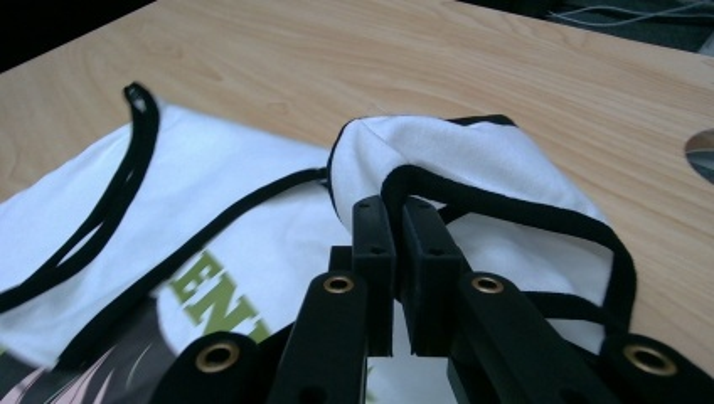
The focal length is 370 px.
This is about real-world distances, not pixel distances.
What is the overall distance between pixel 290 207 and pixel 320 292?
130 millimetres

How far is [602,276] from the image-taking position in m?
0.135

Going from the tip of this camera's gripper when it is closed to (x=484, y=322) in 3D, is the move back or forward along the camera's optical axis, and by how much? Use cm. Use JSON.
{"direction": "back", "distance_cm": 5.1}

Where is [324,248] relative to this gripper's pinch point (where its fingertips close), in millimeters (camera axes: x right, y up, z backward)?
(-24, -14, -65)

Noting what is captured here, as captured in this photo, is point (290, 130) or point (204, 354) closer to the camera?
point (204, 354)

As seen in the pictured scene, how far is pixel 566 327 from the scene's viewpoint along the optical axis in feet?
0.371

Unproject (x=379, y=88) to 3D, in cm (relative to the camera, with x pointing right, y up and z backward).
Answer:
(1.7, 8.2, -26.0)

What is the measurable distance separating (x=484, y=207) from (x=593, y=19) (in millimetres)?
1852

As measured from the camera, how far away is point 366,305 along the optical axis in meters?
0.066

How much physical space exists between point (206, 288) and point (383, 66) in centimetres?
20.0

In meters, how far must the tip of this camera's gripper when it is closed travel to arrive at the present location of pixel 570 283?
0.075

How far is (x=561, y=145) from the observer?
0.201 meters

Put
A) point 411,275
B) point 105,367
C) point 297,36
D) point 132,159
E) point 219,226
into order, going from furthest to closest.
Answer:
point 297,36
point 132,159
point 219,226
point 105,367
point 411,275

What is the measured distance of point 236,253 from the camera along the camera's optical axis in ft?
0.592

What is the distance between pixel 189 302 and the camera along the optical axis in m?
0.169

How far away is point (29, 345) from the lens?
153mm

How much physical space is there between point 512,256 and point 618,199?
3.05 inches

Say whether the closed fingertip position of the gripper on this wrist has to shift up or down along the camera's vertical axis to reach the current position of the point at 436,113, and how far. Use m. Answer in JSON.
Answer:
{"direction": "up", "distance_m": 0.065}

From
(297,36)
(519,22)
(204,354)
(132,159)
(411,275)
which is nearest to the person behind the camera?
(204,354)

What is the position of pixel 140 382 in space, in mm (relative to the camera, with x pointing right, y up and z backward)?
(-89, -75, -151)

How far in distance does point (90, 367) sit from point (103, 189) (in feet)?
0.385

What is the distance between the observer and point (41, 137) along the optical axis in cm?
28.8

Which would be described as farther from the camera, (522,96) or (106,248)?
(522,96)

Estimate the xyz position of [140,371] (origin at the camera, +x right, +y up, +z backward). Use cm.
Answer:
(-9.1, -7.1, -15.3)

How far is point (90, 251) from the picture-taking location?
0.192 metres

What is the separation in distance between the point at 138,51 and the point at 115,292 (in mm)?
286

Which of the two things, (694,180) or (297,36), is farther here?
(297,36)
